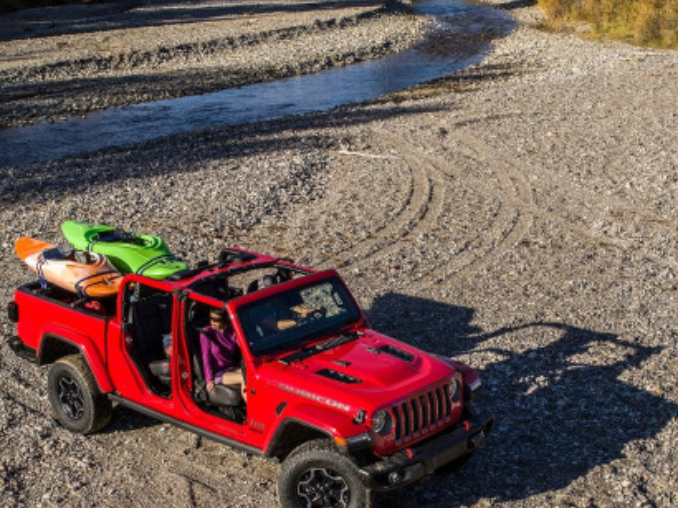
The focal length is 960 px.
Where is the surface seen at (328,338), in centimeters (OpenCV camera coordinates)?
(-10, 79, 904)

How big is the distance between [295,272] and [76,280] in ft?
8.39

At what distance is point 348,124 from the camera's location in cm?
2594

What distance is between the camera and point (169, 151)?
23.8 m

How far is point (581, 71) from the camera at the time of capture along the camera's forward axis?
107ft

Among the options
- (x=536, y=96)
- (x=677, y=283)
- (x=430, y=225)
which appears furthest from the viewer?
(x=536, y=96)

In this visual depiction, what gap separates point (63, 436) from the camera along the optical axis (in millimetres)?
10014

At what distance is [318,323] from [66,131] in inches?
800

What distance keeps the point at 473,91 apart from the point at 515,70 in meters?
4.97

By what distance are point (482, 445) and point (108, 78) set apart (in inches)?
1087

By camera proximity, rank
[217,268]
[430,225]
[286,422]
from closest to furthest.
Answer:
[286,422]
[217,268]
[430,225]

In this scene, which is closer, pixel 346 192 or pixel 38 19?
pixel 346 192

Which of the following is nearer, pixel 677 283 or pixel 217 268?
pixel 217 268

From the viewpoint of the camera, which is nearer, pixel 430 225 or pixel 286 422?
pixel 286 422

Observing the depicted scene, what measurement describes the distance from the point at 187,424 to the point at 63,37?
36.3m

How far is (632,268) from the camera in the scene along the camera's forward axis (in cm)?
1493

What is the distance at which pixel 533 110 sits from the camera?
26.4m

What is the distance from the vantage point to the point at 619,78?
3012 cm

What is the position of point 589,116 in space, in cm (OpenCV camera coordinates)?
(647, -354, 2522)

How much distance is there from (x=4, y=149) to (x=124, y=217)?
8.93 metres

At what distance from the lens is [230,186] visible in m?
19.8

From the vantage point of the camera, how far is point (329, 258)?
50.7 feet

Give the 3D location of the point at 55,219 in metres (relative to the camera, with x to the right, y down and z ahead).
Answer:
(-5.39, -0.66, 18.20)
